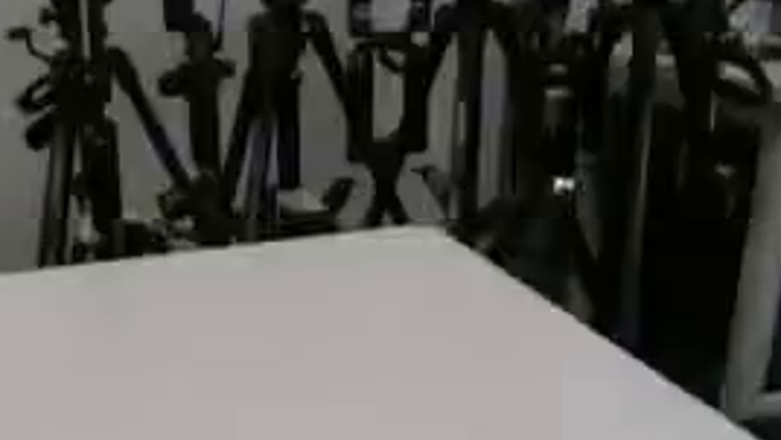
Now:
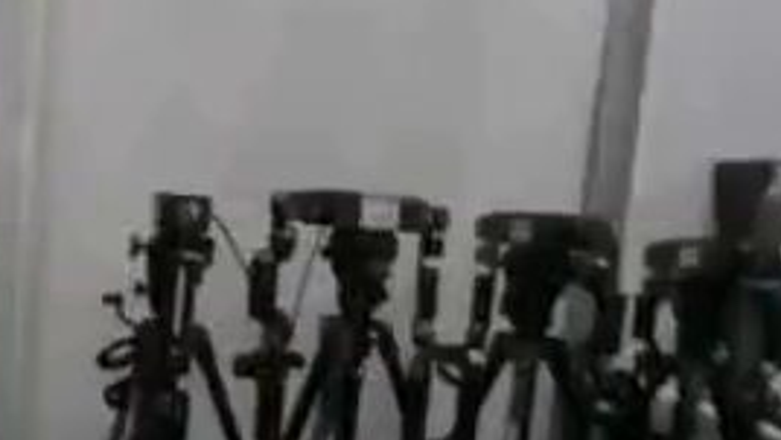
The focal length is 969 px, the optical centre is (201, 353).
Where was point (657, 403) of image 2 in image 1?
[612, 63]
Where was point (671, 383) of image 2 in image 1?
[626, 38]
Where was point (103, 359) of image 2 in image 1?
[24, 102]
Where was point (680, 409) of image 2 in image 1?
[636, 65]
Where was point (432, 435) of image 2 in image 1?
[380, 131]
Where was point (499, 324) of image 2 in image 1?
out of view
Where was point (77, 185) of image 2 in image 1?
out of view
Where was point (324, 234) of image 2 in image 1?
out of view
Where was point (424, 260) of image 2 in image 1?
out of view
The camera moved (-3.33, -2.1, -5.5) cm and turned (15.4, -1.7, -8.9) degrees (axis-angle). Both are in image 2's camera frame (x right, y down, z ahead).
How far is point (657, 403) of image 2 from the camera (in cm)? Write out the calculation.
Match in image 1: (612, 63)
Lens distortion: small
Corrected for the turn = (612, 63) rotated by (-15.4, 1.7, 8.9) degrees = (651, 396)
Parallax in y = 396 - 403 = -7 px, too small to triangulate
Estimated depth ≈ 148.1 cm
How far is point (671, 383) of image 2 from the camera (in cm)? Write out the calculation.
Match in image 1: (626, 38)
Lens distortion: small
Corrected for the turn = (626, 38) rotated by (-15.4, 1.7, 8.9) degrees = (666, 374)
Parallax in y = 374 - 383 = -9 px, too small to triangulate
Estimated depth ≈ 146.0 cm
